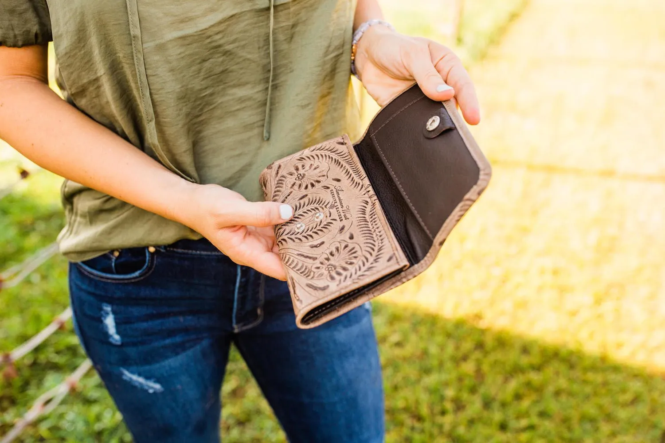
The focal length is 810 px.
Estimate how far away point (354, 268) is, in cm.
72.4
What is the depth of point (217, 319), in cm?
83.5
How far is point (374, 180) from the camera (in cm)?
80.2
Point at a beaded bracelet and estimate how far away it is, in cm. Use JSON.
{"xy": [360, 35], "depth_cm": 83.3}
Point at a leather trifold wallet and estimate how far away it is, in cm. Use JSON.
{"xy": [373, 205], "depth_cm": 77.5}
